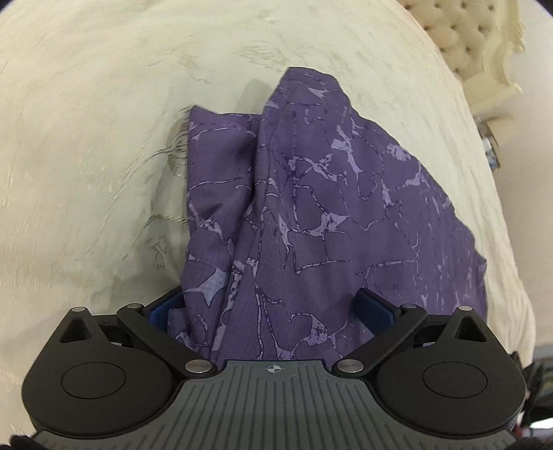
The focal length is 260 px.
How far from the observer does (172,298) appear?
0.106 m

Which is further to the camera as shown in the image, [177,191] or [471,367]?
[177,191]

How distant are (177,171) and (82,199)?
0.056m

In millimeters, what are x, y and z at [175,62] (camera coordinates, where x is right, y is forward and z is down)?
(-76, 143, -122)

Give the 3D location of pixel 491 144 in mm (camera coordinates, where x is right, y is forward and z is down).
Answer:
(1356, 1165, -568)

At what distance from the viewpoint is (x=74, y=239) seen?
0.306 ft

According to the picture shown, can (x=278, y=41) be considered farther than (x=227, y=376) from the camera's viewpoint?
Yes

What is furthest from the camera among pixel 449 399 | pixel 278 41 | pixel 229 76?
pixel 278 41

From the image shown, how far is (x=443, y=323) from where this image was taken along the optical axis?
0.263 ft

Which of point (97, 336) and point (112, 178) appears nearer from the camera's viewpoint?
point (97, 336)

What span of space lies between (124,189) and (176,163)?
0.034m

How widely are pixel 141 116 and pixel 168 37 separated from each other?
8.6cm

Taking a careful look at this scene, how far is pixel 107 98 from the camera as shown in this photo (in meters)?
0.108

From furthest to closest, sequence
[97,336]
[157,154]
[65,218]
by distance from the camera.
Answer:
[157,154]
[65,218]
[97,336]

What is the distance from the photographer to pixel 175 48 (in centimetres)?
14.4

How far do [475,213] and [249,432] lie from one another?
698 mm

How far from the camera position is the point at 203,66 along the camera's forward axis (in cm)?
15.8

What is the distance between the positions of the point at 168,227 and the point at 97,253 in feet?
0.133

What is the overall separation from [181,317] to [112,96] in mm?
129

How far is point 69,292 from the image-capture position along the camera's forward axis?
0.089 metres

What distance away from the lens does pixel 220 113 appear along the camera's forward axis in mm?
159

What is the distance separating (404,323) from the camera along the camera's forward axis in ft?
0.267

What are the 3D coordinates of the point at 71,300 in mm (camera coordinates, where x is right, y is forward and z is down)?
(-100, 89, 32)
